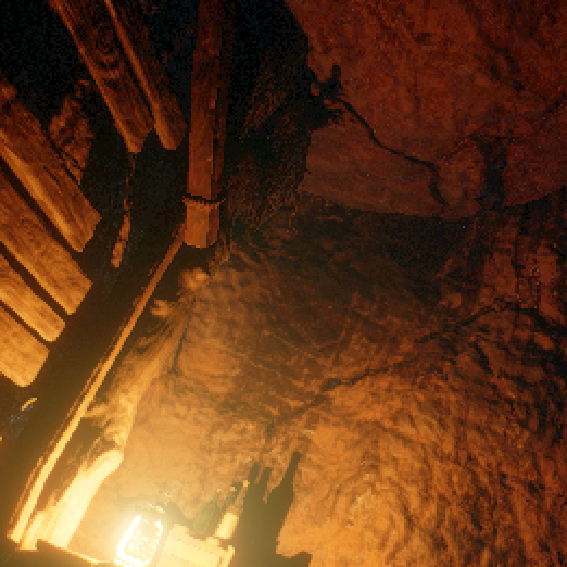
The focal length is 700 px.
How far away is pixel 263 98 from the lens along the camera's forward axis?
5.26 m

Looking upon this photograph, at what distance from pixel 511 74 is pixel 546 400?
2456mm

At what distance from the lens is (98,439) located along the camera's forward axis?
4.31 metres

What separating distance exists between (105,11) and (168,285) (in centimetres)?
174

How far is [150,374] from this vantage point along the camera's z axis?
4576 millimetres

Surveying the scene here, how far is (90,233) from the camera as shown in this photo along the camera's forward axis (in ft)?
13.4

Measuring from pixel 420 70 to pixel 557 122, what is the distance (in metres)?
1.07

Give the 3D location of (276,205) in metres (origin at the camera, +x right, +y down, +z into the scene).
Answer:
(-0.04, -0.60, 5.63)

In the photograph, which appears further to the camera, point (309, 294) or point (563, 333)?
point (309, 294)

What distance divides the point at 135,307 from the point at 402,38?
2.59 meters

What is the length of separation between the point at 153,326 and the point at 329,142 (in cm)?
260

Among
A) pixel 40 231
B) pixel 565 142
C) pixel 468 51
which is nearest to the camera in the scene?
pixel 40 231

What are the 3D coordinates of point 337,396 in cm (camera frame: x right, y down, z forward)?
(49, 102, 606)

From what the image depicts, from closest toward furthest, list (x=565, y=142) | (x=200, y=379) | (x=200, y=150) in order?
(x=200, y=150) < (x=565, y=142) < (x=200, y=379)

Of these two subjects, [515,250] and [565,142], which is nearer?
[565,142]

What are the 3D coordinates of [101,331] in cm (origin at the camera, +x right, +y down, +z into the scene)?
(-110, 31, 428)

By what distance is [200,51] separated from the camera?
425 cm

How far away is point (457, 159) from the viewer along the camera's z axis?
18.9 ft

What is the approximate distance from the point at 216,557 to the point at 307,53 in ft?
12.3

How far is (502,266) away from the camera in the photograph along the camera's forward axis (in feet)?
19.3

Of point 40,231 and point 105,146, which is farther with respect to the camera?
point 105,146

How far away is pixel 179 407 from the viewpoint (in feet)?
20.0

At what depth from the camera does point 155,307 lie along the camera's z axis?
4.70 m
